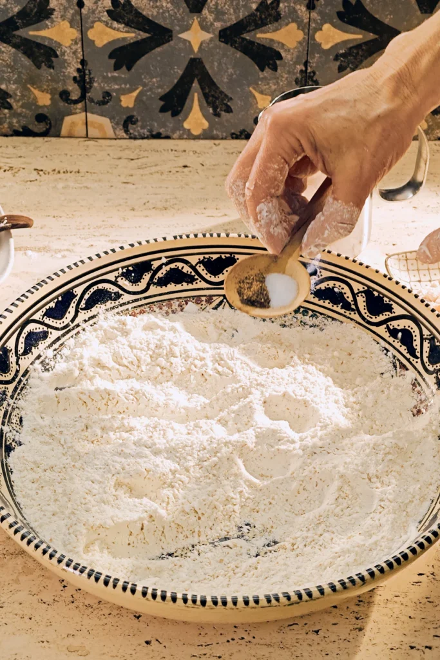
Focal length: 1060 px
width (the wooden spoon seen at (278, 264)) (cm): 4.4
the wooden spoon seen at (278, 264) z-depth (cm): 70.8
